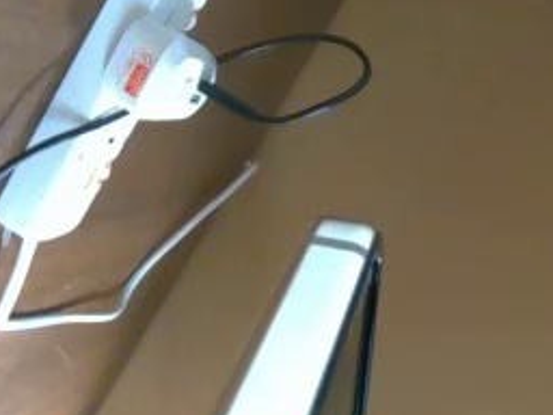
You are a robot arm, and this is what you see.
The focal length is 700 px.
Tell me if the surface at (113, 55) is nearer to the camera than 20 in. yes
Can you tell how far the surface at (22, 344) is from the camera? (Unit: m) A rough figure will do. Somewhere near 0.60 m.
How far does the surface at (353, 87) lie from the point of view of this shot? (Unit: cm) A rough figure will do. About 74 cm from the camera.
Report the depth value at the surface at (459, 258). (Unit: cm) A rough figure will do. Looks like 75 cm.
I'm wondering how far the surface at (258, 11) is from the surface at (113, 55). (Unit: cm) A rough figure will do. About 22 cm.
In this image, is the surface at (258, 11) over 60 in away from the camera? no
